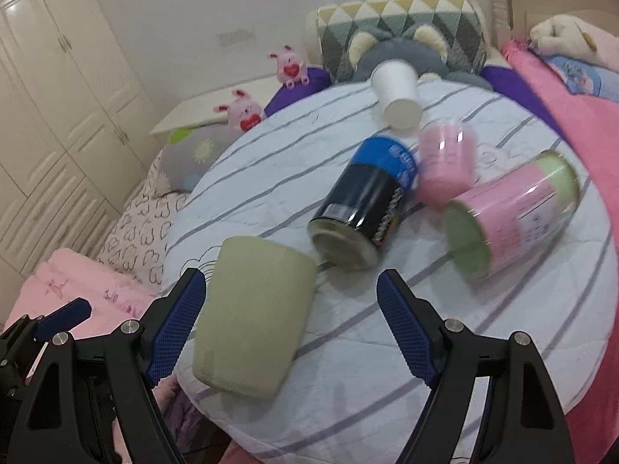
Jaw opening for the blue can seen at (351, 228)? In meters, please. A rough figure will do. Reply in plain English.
The physical width of the blue can seen at (351, 228) comes out to 0.06 meters.
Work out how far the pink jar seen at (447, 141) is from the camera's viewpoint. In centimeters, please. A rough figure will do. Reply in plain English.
The estimated depth of the pink jar seen at (447, 141) from the camera is 21 centimeters.
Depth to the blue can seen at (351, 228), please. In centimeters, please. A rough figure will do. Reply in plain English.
The blue can seen at (351, 228) sits 18 centimeters from the camera.
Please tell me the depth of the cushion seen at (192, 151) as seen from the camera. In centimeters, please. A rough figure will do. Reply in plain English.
The z-distance from the camera to the cushion seen at (192, 151) is 113 centimeters.
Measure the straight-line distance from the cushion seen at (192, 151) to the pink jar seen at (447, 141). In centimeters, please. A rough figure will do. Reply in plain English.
Taking depth into account, the cushion seen at (192, 151) and the pink jar seen at (447, 141) are 110 centimeters apart.
